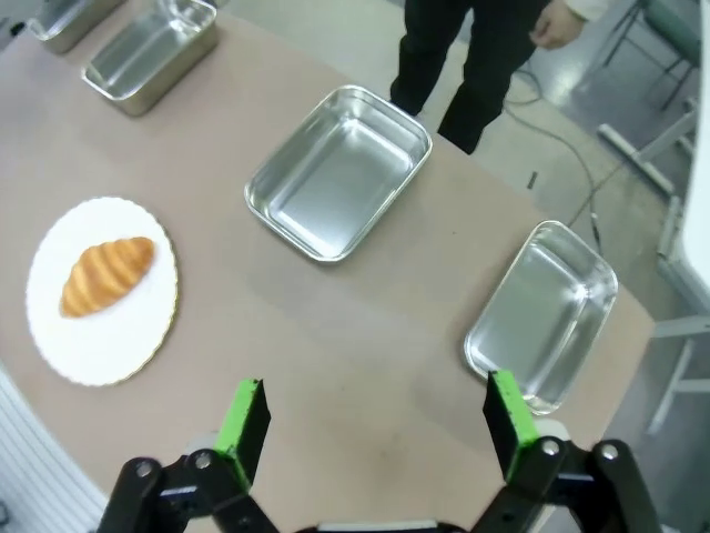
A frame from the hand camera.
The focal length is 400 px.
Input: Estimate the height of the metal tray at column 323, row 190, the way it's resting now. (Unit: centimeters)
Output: ~4.4 centimetres
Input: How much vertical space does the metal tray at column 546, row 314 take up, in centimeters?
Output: ~4.2 centimetres
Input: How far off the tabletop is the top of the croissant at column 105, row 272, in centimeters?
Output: ~4.8 centimetres
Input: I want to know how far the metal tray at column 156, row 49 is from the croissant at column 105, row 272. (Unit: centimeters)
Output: ~34.2 centimetres
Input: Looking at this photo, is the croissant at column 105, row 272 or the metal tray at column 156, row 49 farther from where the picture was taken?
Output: the metal tray
